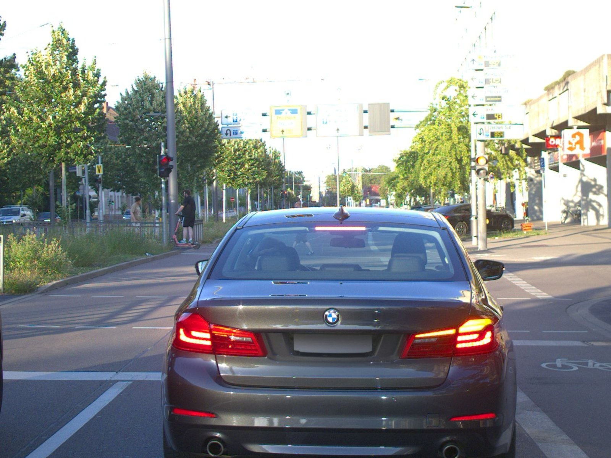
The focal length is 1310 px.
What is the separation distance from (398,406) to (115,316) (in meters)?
11.5

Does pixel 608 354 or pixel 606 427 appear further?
pixel 608 354

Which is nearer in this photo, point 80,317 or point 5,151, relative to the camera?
point 80,317

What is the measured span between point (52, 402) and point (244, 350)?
13.6ft

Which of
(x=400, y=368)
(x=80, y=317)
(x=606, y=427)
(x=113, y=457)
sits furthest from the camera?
(x=80, y=317)

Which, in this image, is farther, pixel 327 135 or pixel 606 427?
pixel 327 135

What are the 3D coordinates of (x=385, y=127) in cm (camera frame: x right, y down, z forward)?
(469, -587, 7637)

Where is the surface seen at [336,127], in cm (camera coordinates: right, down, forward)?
(183, -590, 7653)

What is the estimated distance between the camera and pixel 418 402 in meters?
6.02

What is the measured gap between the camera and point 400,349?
19.9 feet

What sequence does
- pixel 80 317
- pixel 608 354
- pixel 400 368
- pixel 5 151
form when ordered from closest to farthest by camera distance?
pixel 400 368 → pixel 608 354 → pixel 80 317 → pixel 5 151

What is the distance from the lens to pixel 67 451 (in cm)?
802

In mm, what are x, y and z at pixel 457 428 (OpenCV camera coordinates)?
(685, 894, 5923)

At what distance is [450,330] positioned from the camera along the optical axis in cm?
610

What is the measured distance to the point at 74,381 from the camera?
11.0 m

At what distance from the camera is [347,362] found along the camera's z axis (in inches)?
240

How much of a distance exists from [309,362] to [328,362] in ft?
0.30

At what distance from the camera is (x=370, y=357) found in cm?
616

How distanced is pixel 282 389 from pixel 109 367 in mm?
6082

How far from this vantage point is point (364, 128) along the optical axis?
251ft

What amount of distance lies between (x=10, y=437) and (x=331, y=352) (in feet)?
10.1

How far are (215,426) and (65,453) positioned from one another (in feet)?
6.65

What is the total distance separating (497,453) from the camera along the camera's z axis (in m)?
6.09
